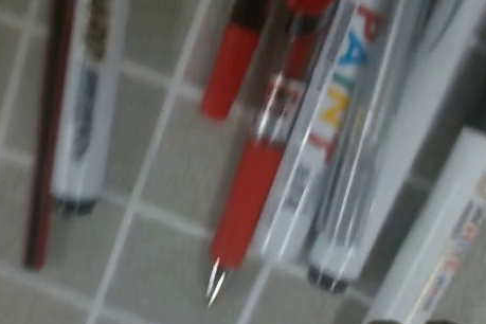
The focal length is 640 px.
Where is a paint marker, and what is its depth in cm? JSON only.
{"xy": [103, 3], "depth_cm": 17.3}
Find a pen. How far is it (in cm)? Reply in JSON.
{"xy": [263, 151], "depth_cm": 17.5}
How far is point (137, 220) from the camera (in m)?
0.202
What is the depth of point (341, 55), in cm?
16.6
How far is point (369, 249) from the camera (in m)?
0.177
